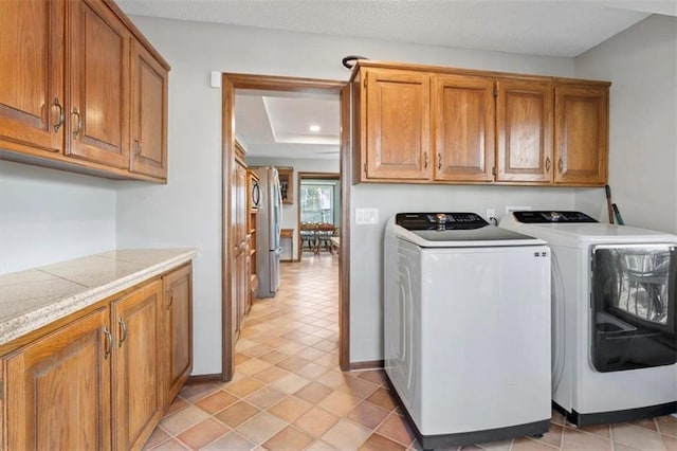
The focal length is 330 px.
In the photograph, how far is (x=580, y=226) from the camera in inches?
86.1

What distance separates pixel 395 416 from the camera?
1.92m

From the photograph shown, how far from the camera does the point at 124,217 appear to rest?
219cm

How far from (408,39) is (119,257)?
2429 millimetres

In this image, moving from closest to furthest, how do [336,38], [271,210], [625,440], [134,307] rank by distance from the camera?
[134,307]
[625,440]
[336,38]
[271,210]

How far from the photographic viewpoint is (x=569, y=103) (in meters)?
2.38

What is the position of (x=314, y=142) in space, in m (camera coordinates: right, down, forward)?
(-0.44, -1.54, 6.07)

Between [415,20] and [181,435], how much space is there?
2869 mm

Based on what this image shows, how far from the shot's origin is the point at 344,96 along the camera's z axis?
2438 millimetres

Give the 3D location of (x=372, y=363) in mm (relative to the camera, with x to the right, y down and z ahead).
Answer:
(263, 1055, 2500)

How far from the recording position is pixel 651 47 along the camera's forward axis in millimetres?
2160

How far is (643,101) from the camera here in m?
2.21

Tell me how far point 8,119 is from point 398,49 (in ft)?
7.60

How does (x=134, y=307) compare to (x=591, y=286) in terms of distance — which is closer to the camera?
(x=134, y=307)

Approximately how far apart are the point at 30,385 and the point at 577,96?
3.28 m

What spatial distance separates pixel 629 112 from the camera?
7.54 feet

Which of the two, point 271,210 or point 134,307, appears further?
point 271,210

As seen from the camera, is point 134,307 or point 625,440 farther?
point 625,440

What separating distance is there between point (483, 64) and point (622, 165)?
4.12 ft

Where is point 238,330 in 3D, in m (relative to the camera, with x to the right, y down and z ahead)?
(-0.93, 0.98, 3.05)

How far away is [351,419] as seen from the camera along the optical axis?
74.2 inches

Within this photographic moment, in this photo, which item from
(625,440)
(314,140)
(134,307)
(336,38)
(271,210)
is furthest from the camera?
(314,140)

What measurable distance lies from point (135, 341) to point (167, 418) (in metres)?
0.75
